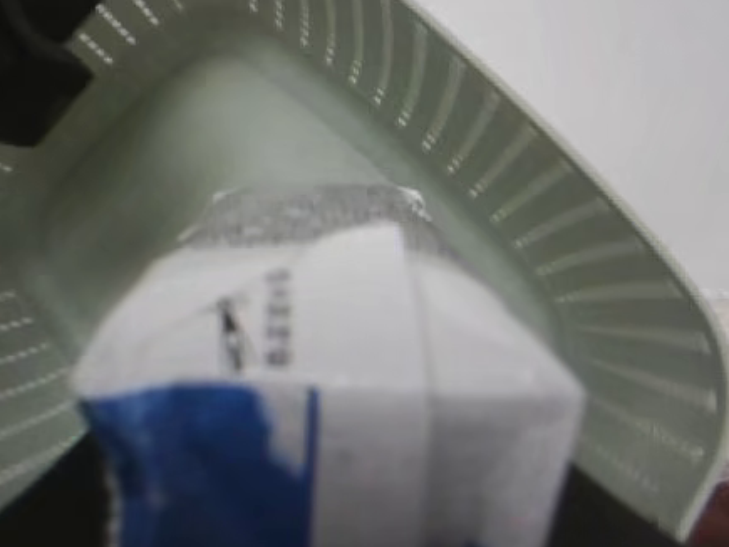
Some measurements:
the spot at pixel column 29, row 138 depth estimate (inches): 6
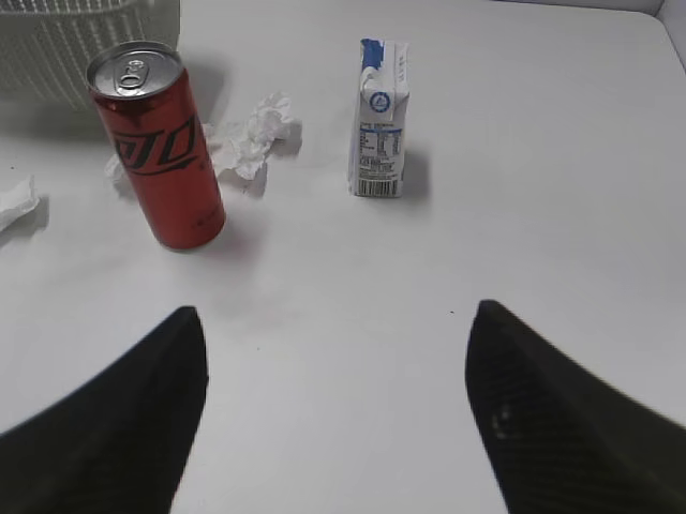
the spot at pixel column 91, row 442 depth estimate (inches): 3
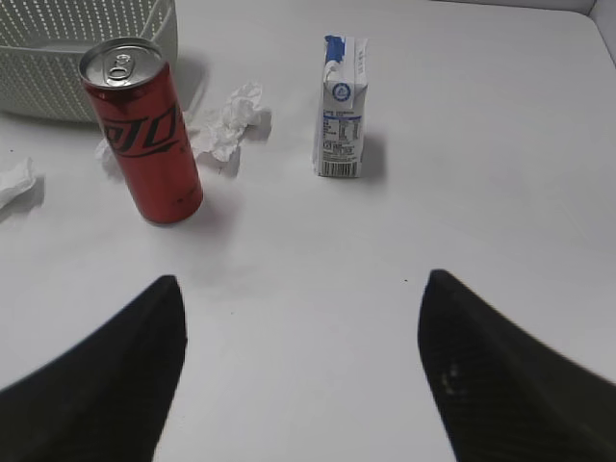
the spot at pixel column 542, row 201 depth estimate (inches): 16
